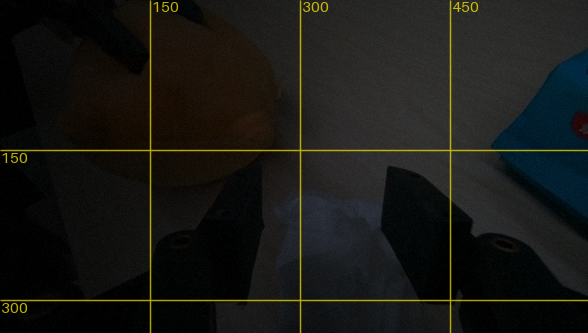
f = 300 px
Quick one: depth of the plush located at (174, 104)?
0.157 metres or so.
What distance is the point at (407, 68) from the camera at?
Estimated at 0.255 metres.
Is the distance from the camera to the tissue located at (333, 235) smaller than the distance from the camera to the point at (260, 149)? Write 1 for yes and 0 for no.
1
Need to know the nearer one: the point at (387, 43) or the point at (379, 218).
Should be the point at (379, 218).
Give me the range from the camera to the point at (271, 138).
The depth is 0.179 metres.
